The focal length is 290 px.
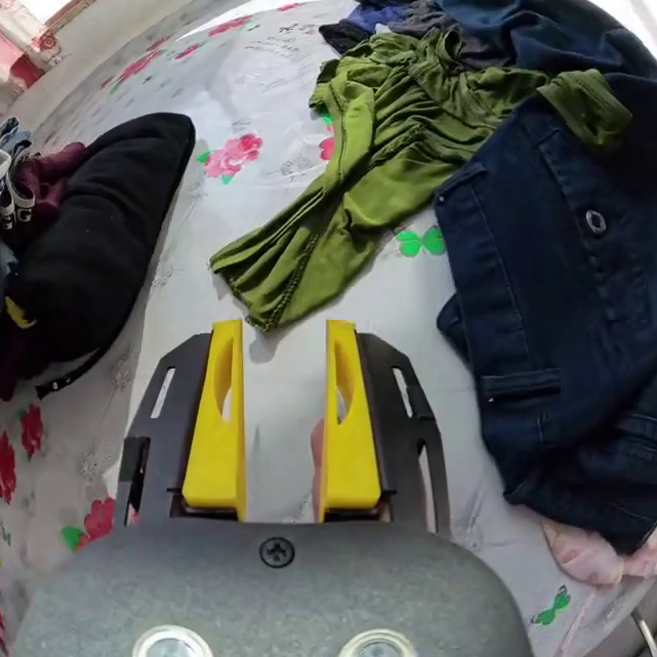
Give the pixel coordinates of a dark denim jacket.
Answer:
(593,258)

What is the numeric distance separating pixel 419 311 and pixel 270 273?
0.104 meters

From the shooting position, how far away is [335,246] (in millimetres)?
191

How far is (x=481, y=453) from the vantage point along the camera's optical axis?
5.67 inches

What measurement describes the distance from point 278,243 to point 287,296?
4.1 cm

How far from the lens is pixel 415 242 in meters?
0.188

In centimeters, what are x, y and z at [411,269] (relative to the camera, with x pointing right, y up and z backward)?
(5.4, 3.8, -18.4)

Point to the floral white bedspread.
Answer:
(268, 85)

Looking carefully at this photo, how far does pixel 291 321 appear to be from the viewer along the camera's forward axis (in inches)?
7.67

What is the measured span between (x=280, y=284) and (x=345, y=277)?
0.044m

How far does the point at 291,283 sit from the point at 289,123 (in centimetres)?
19.7

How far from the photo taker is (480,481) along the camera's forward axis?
0.460 ft

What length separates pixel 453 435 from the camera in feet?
0.493

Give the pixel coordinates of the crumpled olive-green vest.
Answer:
(378, 145)

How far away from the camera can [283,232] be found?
19.7 cm

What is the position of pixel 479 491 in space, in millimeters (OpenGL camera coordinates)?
(90, -90, -141)

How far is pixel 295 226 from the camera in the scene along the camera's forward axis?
0.198 m
